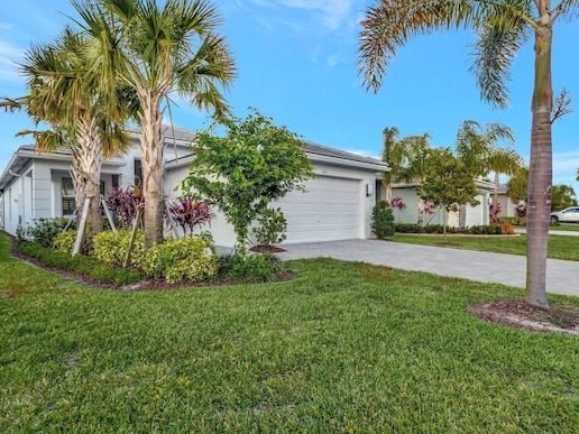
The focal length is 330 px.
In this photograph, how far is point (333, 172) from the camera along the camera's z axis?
1284 centimetres

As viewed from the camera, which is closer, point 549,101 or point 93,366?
point 93,366

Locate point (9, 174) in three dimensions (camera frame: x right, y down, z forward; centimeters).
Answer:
(-1378, -209, 1674)

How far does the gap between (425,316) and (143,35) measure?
21.6 ft

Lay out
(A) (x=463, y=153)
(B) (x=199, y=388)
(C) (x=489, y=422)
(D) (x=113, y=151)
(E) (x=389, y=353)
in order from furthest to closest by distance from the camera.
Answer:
(A) (x=463, y=153) > (D) (x=113, y=151) > (E) (x=389, y=353) > (B) (x=199, y=388) > (C) (x=489, y=422)

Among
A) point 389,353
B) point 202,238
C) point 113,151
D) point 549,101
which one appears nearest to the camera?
point 389,353

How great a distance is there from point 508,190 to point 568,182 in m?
18.8

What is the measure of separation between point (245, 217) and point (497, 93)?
16.9ft

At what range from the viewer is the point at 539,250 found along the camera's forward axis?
156 inches

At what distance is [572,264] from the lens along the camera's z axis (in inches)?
319

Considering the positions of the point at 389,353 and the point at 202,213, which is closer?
the point at 389,353

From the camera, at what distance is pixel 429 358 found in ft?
9.42

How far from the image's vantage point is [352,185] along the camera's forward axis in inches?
551

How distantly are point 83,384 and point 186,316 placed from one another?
1.55m

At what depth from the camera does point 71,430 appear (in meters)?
2.04

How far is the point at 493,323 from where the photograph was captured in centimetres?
378

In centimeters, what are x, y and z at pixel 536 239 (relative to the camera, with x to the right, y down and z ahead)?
(303, 28, 393)

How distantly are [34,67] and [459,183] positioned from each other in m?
14.2

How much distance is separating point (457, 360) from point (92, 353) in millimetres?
3271

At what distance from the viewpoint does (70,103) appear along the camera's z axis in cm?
741

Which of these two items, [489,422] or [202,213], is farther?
[202,213]

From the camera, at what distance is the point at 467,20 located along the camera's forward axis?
4775 millimetres

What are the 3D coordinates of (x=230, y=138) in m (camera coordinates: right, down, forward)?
(-1.12, -1.50, 6.37)
